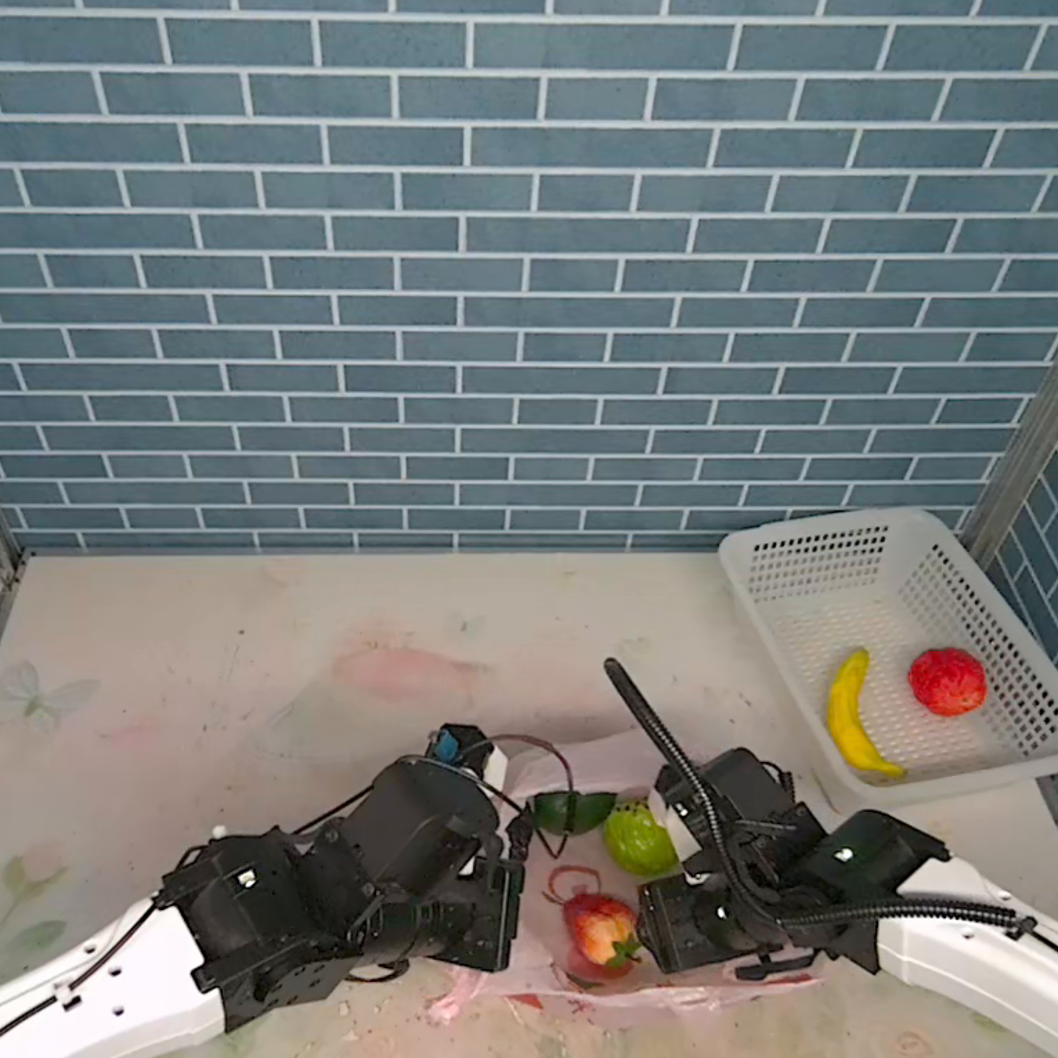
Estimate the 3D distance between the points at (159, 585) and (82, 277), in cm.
36.6
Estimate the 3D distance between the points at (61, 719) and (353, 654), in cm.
31.9
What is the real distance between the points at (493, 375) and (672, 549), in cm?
34.8
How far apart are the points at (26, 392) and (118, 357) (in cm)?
11.8
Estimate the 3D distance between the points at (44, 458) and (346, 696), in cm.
45.0
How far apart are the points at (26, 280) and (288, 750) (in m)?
0.53
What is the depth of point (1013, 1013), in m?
0.52
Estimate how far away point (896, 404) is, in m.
1.12
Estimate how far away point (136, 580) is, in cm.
123.7
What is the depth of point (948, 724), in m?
1.08
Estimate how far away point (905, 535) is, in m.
1.16
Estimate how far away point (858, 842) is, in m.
0.60
